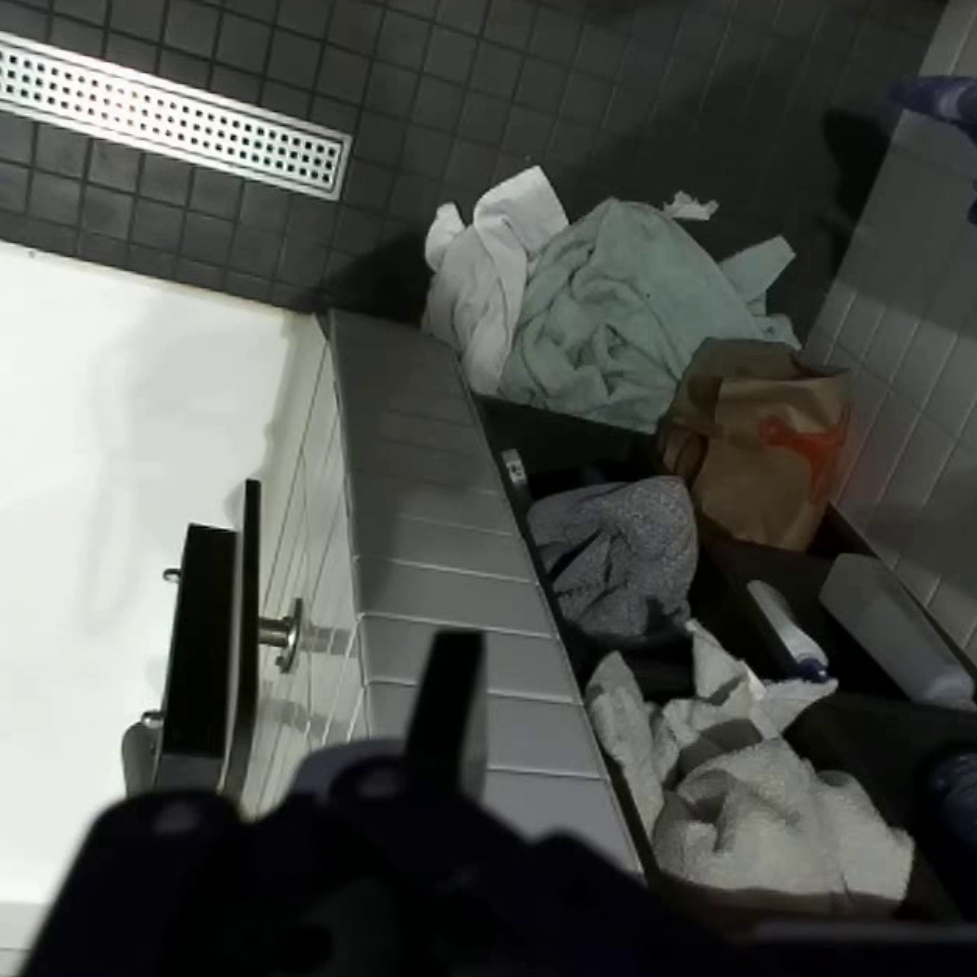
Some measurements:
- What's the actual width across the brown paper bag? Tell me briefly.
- I'd estimate 0.7ft.
